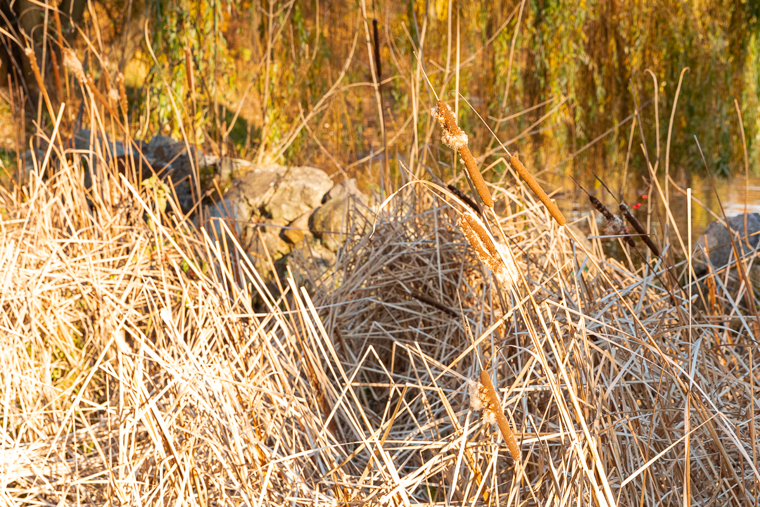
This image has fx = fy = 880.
- farther-by the gray rock at (282, 190) vs the brown cattail seed head at (498, 414) (metres): 2.48
- camera range to point (204, 32) (metres): 4.05
- camera range to point (190, 30) (metres): 4.00
